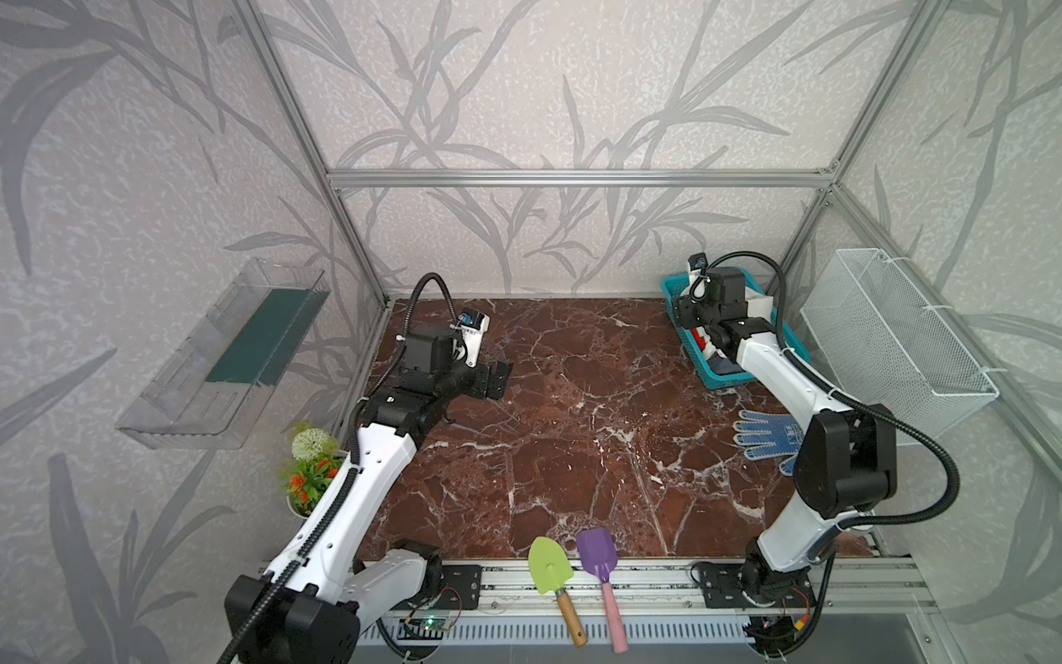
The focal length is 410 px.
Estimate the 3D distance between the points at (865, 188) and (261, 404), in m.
1.25
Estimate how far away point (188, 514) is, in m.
0.63
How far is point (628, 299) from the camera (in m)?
1.25
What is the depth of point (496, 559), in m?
0.79
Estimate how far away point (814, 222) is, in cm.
105.4
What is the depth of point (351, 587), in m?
0.50
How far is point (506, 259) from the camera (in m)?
1.19
